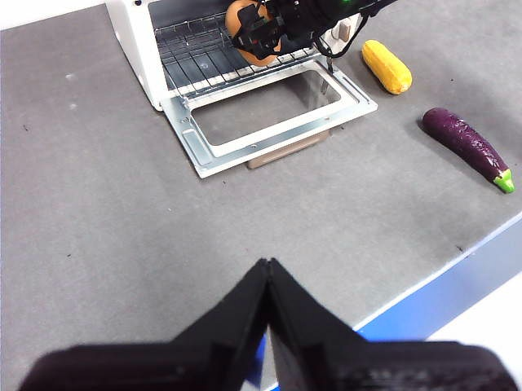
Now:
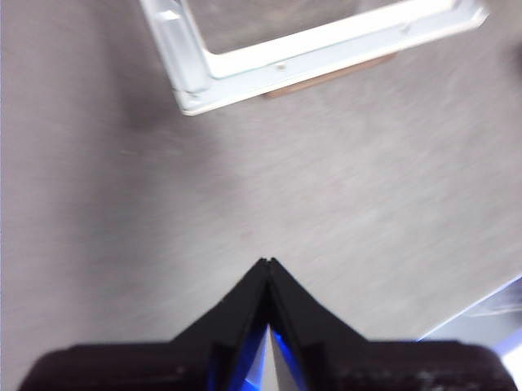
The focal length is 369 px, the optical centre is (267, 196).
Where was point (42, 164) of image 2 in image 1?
[121, 220]
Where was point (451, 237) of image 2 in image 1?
[390, 239]
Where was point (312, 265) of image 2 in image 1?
[293, 264]
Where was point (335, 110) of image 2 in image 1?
[297, 171]
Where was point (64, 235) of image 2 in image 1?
[133, 258]
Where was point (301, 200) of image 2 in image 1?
[280, 225]
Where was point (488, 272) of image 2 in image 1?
[423, 260]
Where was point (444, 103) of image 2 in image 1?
[370, 159]
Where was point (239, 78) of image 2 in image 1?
[231, 155]
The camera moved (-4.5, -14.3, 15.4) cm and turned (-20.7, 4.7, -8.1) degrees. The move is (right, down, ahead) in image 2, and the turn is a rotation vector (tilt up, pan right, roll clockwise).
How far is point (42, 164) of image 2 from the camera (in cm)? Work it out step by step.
Match in image 1: (121, 220)
Lens distortion: small
Corrected for the turn = (121, 220) rotated by (20.7, -4.7, 8.1) degrees = (83, 56)
Shift in y = 56 − 164 = -108 px
Pixels from centre = 56 − 196 = -140 px
Depth = (focal length × move down − pixels from centre × move ahead) / shift = (369 × (-14.3) − (-140) × 15.4) / (-108) = (-5276.7 − (-2156)) / (-108) = -3120.7 / (-108) = 28.9 cm
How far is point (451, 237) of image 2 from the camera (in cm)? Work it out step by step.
Match in image 1: (390, 239)
Lens distortion: small
Corrected for the turn = (390, 239) rotated by (20.7, -4.7, 8.1) degrees = (361, 120)
Shift in y = 120 − 237 = -117 px
Pixels from centre = 120 − 196 = -76 px
Depth = (focal length × move down − pixels from centre × move ahead) / shift = (369 × (-14.3) − (-76) × 15.4) / (-117) = (-5276.7 − (-1170.4)) / (-117) = -4106.3 / (-117) = 35.1 cm
